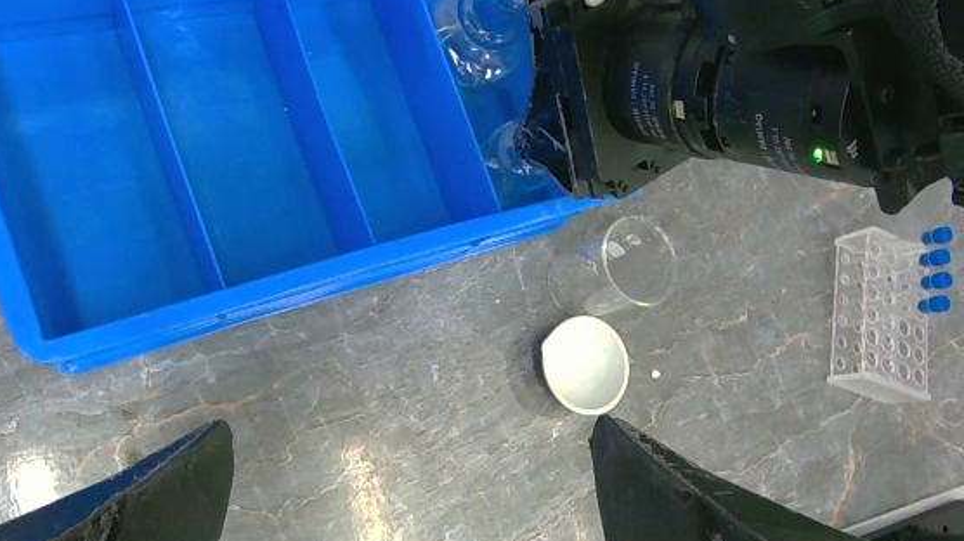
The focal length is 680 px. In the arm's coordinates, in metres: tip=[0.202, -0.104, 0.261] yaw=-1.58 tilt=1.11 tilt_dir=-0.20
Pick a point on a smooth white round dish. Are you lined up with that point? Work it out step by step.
Smooth white round dish: pixel (585, 363)
Going straight down, the gripper lands at: (253, 461)
Offset right in the image: about 0.212 m
Offset up in the image: about 0.067 m
Image right, in the arm's axes = (cos(yaw), sin(yaw)) = (cos(-1.58), sin(-1.58)) = (-0.009, -1.000)
Image up, in the arm's axes = (-sin(yaw), cos(yaw)) = (1.000, -0.009)
Move = offset right * image right + offset up * image up = 0.212 * (-0.009, -1.000) + 0.067 * (1.000, -0.009) = (0.065, -0.213) m
Goal = tip + move = (0.202, -0.104) + (0.065, -0.213) = (0.267, -0.317) m
Distance to move = sqrt(0.065^2 + (-0.213)^2) = 0.223 m
Lined up (within 0.02 m)? 0.223 >= 0.02, so no
